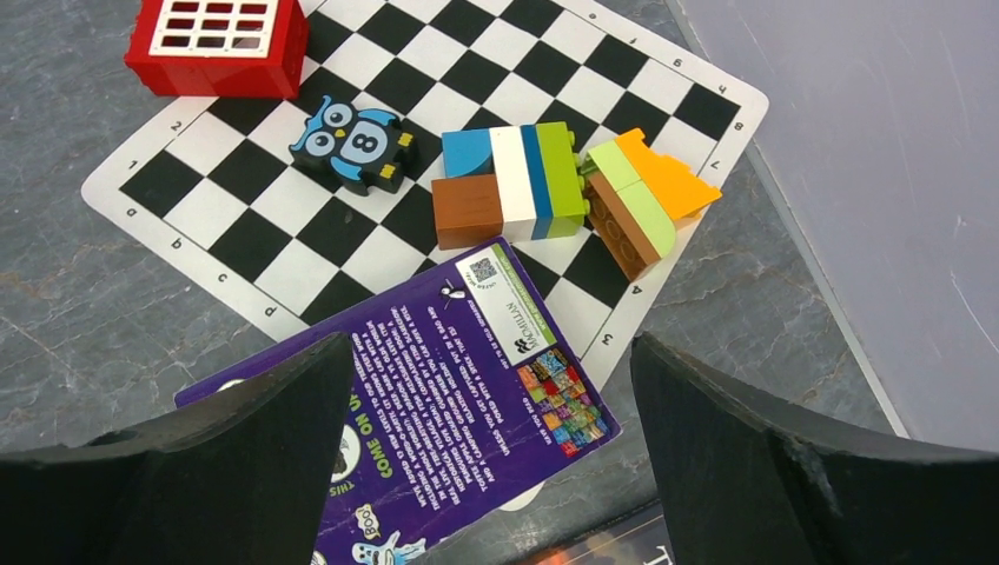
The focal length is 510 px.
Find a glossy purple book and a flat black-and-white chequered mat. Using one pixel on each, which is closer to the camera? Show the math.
Glossy purple book: pixel (471, 400), depth ≈ 26.6 cm
Flat black-and-white chequered mat: pixel (389, 71), depth ≈ 35.7 cm
Comparison: 26.6 < 35.7
Closer: glossy purple book
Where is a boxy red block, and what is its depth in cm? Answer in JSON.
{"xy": [218, 47], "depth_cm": 31.8}
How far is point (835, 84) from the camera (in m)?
0.318
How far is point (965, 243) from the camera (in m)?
0.272
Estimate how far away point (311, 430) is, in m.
0.114
